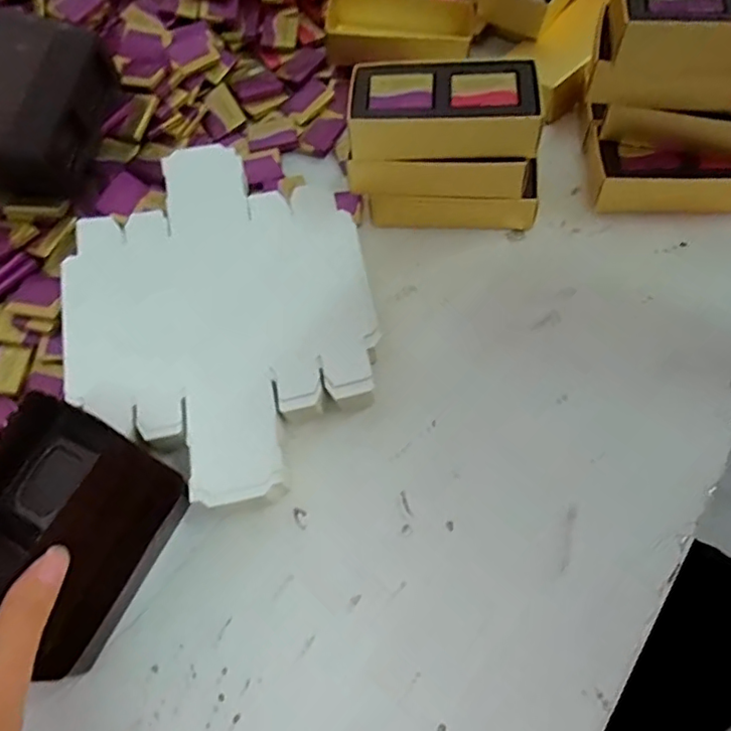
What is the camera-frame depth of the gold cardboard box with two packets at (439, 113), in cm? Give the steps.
Edge pixels: (347, 113), (542, 108)
Real size across the line of sight ≈ 12.1 cm
Size in pixels = √((542 − 347)² + (113 − 108)²) = 195 px
Focal length ≈ 600 px
Depth = focal length × real size ÷ size in pixels = 600 × 12.1 ÷ 195 = 37.2 cm
